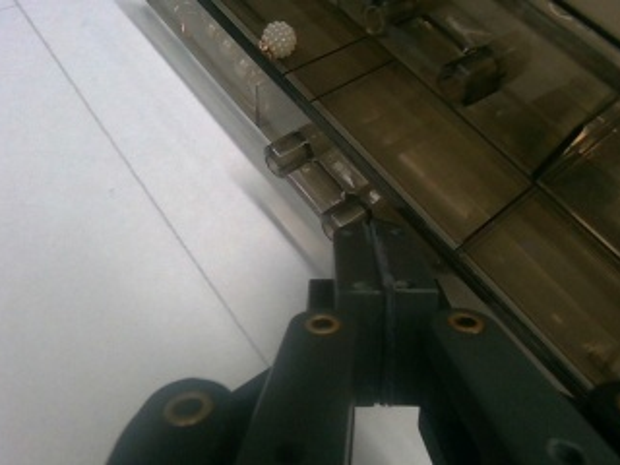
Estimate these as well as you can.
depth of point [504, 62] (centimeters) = 8
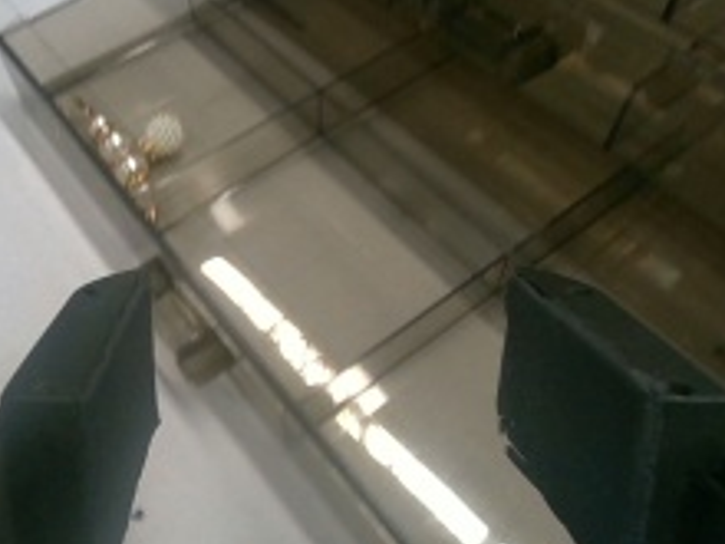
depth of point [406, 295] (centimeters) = 19
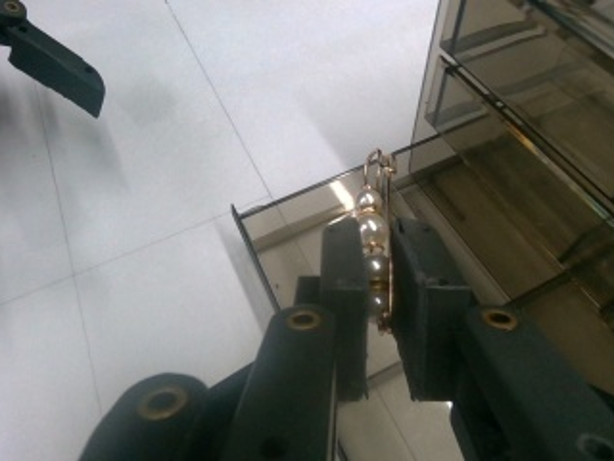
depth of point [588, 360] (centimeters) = 15
